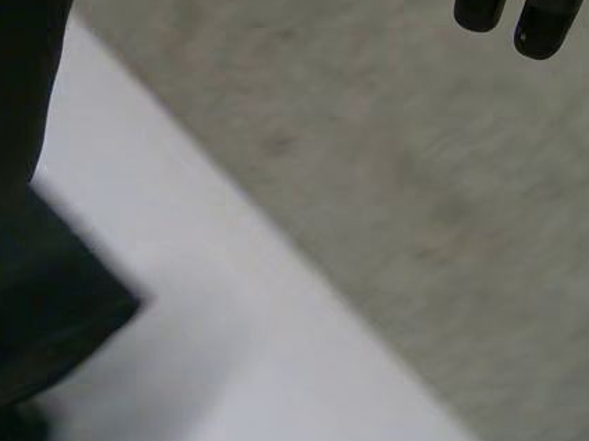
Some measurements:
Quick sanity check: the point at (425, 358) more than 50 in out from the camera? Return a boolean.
False
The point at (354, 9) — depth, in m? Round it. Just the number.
0.57
